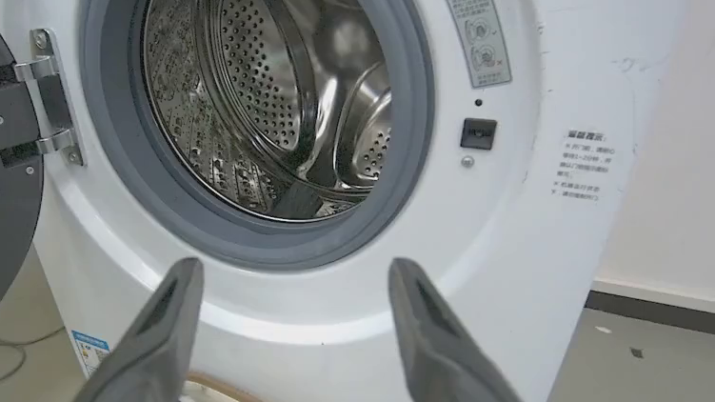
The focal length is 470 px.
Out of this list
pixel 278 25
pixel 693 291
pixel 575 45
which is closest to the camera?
pixel 575 45

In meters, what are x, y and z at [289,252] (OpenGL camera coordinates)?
(-0.067, -0.052, -0.459)

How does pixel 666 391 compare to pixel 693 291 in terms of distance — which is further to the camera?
pixel 693 291

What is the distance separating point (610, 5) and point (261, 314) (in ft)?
1.31

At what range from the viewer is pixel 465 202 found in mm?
387

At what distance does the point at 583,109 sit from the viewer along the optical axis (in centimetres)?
32.0

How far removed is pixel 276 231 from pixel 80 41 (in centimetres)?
26.4

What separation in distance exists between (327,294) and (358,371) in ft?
0.29

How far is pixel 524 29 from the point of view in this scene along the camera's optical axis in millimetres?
324

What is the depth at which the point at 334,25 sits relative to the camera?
0.73 metres

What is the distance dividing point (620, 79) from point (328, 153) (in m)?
0.56

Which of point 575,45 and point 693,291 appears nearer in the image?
point 575,45

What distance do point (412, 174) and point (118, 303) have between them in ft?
1.34

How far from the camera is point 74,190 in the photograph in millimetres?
501

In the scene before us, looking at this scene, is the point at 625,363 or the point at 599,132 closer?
the point at 599,132

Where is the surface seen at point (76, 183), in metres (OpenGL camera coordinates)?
(-0.323, 0.022, -0.501)

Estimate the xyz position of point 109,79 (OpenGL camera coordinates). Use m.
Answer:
(-0.245, 0.122, -0.443)

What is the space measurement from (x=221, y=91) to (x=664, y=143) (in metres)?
0.71

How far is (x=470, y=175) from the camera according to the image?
37.6 centimetres

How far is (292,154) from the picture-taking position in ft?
2.76

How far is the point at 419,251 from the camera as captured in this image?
0.42 metres

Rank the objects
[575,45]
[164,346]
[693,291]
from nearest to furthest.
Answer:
[164,346] < [575,45] < [693,291]

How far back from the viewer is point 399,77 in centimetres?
35.6
